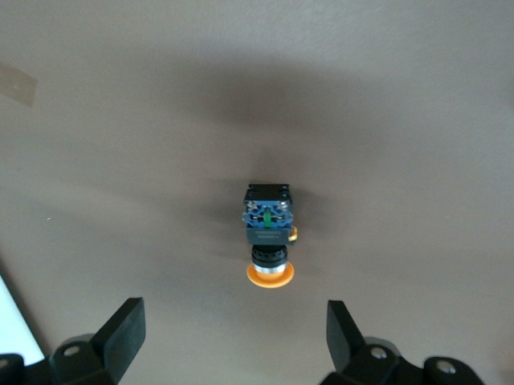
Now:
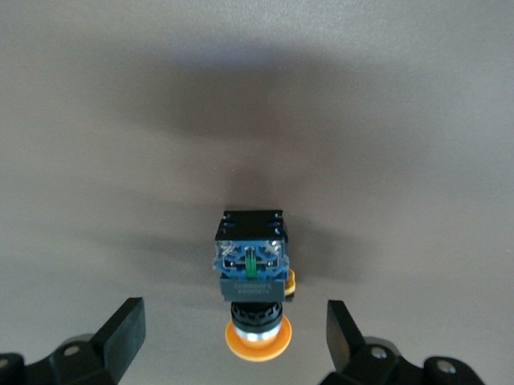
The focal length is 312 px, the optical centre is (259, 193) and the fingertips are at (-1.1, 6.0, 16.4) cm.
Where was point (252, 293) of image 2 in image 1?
[267, 238]
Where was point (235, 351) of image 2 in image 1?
[253, 281]
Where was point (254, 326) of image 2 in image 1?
[267, 262]
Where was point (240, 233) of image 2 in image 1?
[260, 196]
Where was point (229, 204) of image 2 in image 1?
[252, 178]
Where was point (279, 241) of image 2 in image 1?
[286, 201]
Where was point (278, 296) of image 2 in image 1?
[284, 240]
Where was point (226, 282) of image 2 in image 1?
[250, 230]
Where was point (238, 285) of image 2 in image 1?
[258, 232]
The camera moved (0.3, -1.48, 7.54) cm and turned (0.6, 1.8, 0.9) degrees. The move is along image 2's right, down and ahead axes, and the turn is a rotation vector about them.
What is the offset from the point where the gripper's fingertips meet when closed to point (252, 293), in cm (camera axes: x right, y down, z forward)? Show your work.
In image 1: (267, 238)
Lens distortion: small
With the camera's turn undone = (267, 238) rotated by (-0.6, -1.8, -0.9) degrees = (258, 241)
Shift in y = 241 − 293 = -52 px
Pixels from centre = 241 − 193 = 48 px
Depth = (focal length × move down − pixels from centre × move ahead) / shift = (312 × (-1.48) − 48 × 7.54) / (-52) = (-461.76 − 361.92) / (-52) = -823.68 / (-52) = 15.8 cm
Right of the camera = (x − centre x) × depth / focal length = (252 − 259) × 15.8 / 312 = -0.4 cm
Down from the camera = (y − centre y) × depth / focal length = (293 − 193) × 15.8 / 312 = 5.1 cm
From the fingertips = (right, down, depth) − fingertips = (-0.4, 5.1, 15.8) − (-1.1, 6.0, 16.4) = (0.7, -0.9, -0.6) cm
Is that point where the fingertips would close? yes
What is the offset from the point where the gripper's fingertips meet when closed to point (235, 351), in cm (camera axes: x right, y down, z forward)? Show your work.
In image 1: (253, 281)
Lens distortion: small
With the camera's turn undone = (253, 281) rotated by (-0.6, -1.8, -0.9) degrees = (245, 285)
Shift in y = 285 − 351 = -66 px
Pixels from centre = 285 − 193 = 92 px
Depth = (focal length × move down − pixels from centre × move ahead) / shift = (312 × (-1.48) − 92 × 7.54) / (-66) = (-461.76 − 693.68) / (-66) = -1155.44 / (-66) = 17.5 cm
Right of the camera = (x − centre x) × depth / focal length = (235 − 259) × 17.5 / 312 = -1.3 cm
Down from the camera = (y − centre y) × depth / focal length = (351 − 193) × 17.5 / 312 = 8.9 cm
From the fingertips = (right, down, depth) − fingertips = (-1.3, 8.9, 17.5) − (-1.1, 6.0, 16.4) = (-0.2, 2.9, 1.1) cm
Is that point where the fingertips would close? no
